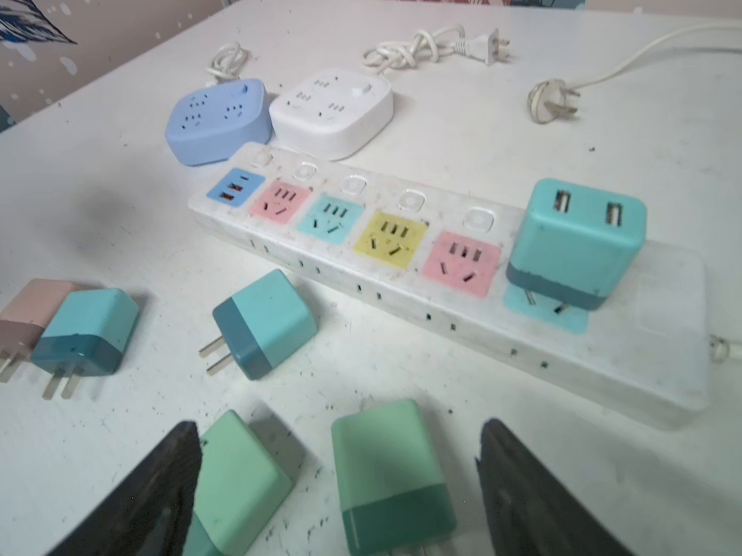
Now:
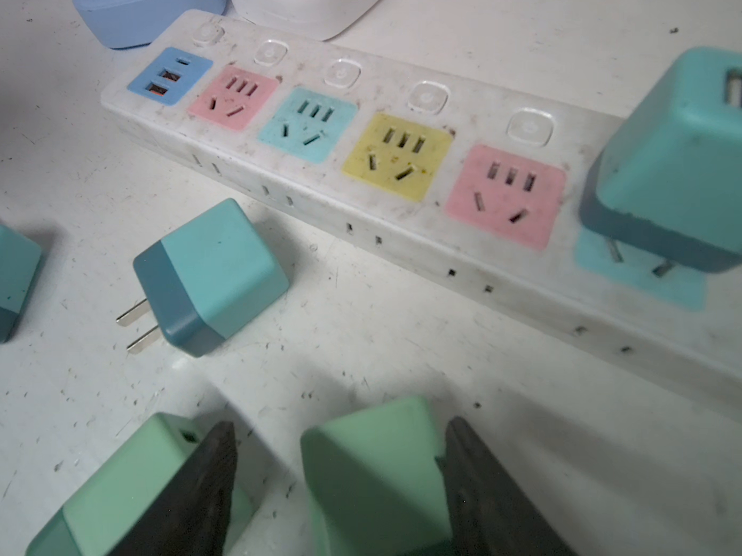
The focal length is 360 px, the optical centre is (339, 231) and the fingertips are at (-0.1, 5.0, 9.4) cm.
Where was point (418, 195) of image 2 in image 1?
[404, 264]
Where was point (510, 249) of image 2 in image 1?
[463, 298]
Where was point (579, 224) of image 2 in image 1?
[507, 281]
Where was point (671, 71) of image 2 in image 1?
[533, 191]
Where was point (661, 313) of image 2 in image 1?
[557, 335]
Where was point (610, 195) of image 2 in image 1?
[516, 261]
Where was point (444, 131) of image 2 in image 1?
[422, 223]
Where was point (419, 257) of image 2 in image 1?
[406, 306]
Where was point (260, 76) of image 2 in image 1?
[298, 187]
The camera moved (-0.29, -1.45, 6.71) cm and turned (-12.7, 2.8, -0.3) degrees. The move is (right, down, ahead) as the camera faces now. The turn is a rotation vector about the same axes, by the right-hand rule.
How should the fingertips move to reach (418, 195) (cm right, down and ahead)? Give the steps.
Same point in image 1: (404, 264)
Lens distortion: small
Corrected for the turn = (404, 264) rotated by (12.7, -2.8, 0.3) degrees = (386, 184)
Parallax in x = 386 − 418 = -32 px
Pixels from centre = 386 − 339 = 47 px
Depth = (focal length × move right − pixels from centre × move ahead) / parallax = (360 × (-0.29) − 47 × 6.71) / (-32) = (-104.4 − 315.37) / (-32) = -419.77 / (-32) = 13.1 cm
Right of the camera = (x − centre x) × depth / focal length = (418 − 339) × 13.1 / 360 = 2.9 cm
Down from the camera = (y − centre y) × depth / focal length = (195 − 231) × 13.1 / 360 = -1.3 cm
Offset = (right, down, depth) − fingertips = (2.9, -1.3, 13.1) − (-0.1, 5.0, 9.4) = (3.0, -6.3, 3.7) cm
Would the fingertips close on that exact spot? no
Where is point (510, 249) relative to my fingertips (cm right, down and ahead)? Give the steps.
Same point in image 1: (463, 298)
Lens distortion: small
Corrected for the turn = (463, 298) rotated by (12.7, -2.8, 0.3) degrees = (442, 218)
Parallax in x = 442 − 510 = -68 px
Pixels from centre = 442 − 339 = 103 px
Depth = (focal length × move right − pixels from centre × move ahead) / parallax = (360 × (-0.29) − 103 × 6.71) / (-68) = (-104.4 − 691.13) / (-68) = -795.53 / (-68) = 11.7 cm
Right of the camera = (x − centre x) × depth / focal length = (510 − 339) × 11.7 / 360 = 5.6 cm
Down from the camera = (y − centre y) × depth / focal length = (249 − 231) × 11.7 / 360 = 0.6 cm
Offset = (right, down, depth) − fingertips = (5.6, 0.6, 11.7) − (-0.1, 5.0, 9.4) = (5.7, -4.4, 2.3) cm
Would the fingertips close on that exact spot? no
